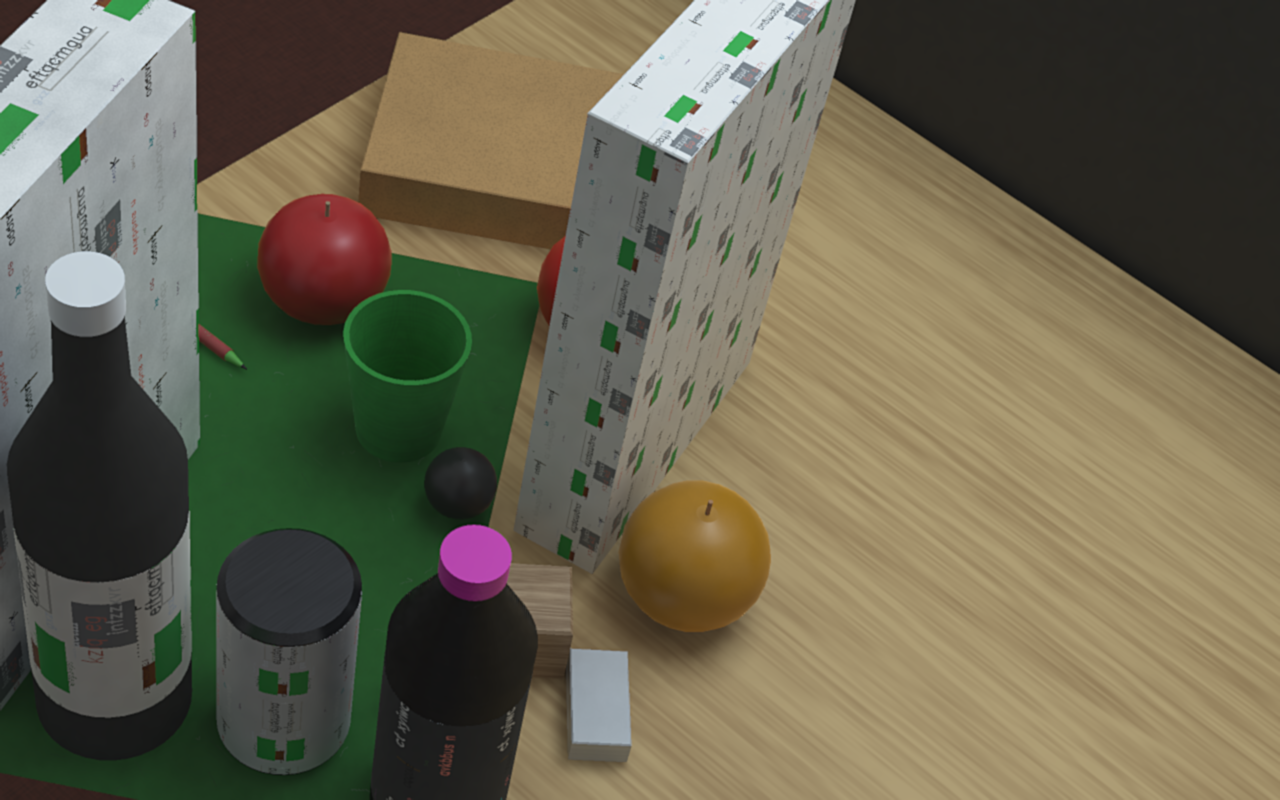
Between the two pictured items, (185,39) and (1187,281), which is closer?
(185,39)

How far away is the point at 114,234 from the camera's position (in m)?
0.922

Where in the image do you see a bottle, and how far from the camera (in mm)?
(455, 678), 886 mm

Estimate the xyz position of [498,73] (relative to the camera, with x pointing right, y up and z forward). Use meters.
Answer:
(-0.091, 0.210, 1.321)

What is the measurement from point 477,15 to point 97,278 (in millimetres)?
1896

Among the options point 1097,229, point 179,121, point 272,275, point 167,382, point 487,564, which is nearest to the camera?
point 487,564

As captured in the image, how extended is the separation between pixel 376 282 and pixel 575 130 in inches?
7.50

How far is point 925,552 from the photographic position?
116.9cm

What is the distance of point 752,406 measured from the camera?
1.221 meters

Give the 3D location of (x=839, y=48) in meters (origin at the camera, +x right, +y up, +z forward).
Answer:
(0.102, 0.180, 1.055)

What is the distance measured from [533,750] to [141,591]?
9.23 inches

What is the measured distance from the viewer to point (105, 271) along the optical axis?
80.8 cm

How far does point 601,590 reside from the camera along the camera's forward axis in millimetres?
1117

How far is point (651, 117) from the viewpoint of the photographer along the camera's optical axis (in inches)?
35.73

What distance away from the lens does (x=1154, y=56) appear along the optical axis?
1.256 metres

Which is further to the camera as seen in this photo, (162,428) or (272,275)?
(272,275)

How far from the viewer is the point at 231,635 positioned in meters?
0.935

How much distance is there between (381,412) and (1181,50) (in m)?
0.530
